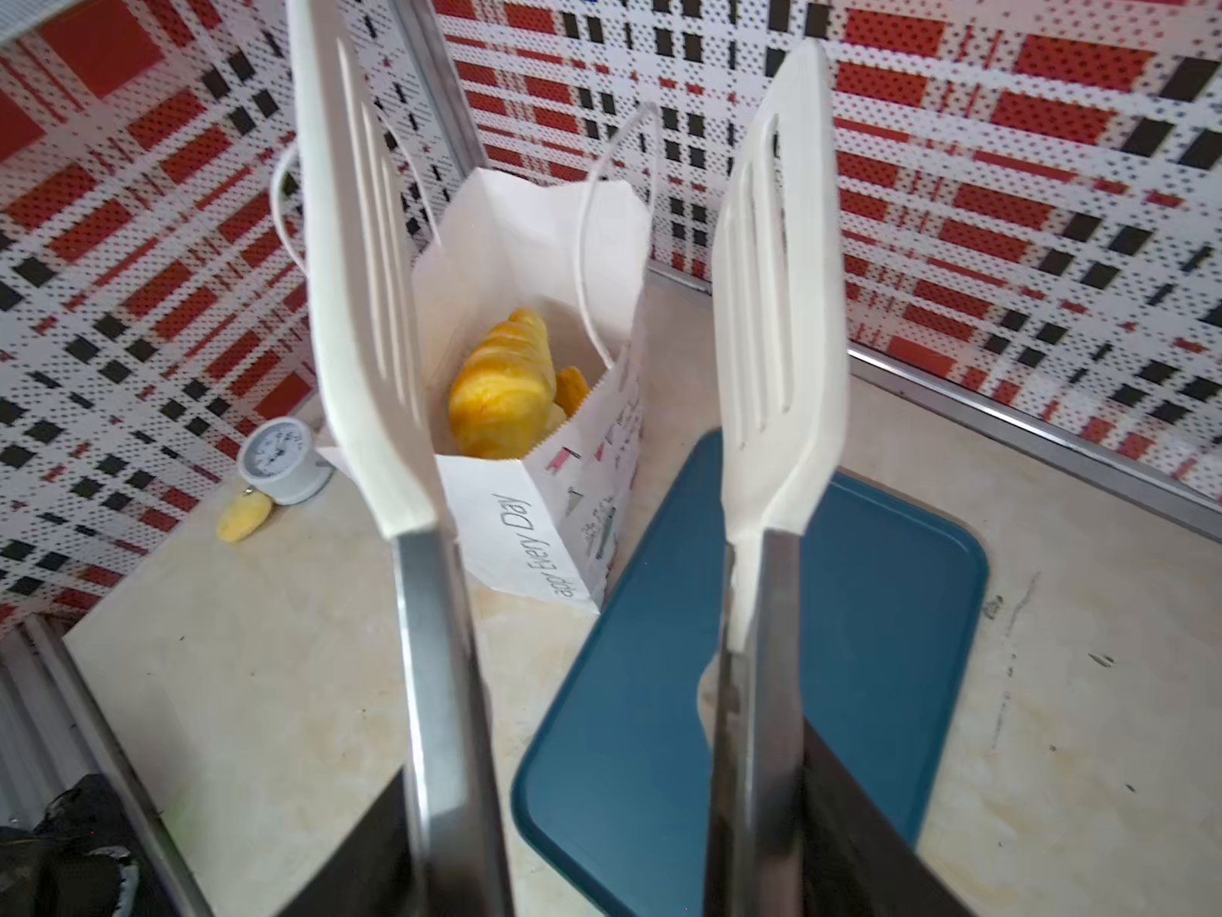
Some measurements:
> Looking at the white alarm clock, how wide is it? No need to be exact.
about 0.10 m
> Does the golden croissant-like fake bread at column 503, row 390 or the white alarm clock sit farther from the camera?
the white alarm clock
